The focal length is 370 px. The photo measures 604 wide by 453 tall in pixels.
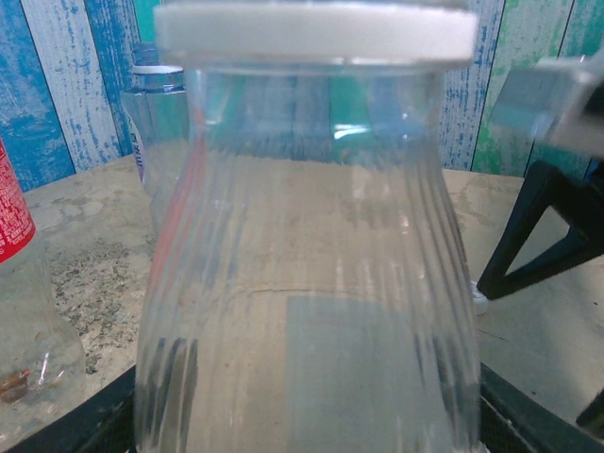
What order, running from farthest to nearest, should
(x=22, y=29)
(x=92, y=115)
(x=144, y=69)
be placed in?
(x=92, y=115) > (x=22, y=29) > (x=144, y=69)

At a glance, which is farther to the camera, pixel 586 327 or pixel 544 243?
pixel 544 243

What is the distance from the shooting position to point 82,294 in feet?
0.972

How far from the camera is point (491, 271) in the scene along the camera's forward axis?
207mm

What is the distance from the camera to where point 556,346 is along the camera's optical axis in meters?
0.246

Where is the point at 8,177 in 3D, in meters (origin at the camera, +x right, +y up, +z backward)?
(-0.120, 0.020, -0.149)

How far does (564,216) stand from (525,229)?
22 millimetres

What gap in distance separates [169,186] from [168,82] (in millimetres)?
70

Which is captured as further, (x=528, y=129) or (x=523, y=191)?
(x=523, y=191)

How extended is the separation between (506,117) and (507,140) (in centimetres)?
50.8

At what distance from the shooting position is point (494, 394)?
0.064 meters

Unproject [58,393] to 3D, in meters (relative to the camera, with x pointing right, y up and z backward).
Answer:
(-0.144, -0.098, -0.214)

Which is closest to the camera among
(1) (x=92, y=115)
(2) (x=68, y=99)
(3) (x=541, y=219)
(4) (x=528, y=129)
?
(4) (x=528, y=129)

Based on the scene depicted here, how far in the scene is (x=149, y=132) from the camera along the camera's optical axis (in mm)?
243

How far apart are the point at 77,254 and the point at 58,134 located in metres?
0.289

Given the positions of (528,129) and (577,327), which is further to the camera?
(577,327)

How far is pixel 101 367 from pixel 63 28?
51.9 centimetres

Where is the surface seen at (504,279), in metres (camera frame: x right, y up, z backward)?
(0.115, -0.030, -0.210)

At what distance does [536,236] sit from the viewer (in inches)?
15.01

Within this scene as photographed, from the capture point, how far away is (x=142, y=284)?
12.23 inches

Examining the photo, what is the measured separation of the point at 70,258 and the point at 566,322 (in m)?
0.423

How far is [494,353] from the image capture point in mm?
242

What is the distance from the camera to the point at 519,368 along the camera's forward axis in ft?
0.756
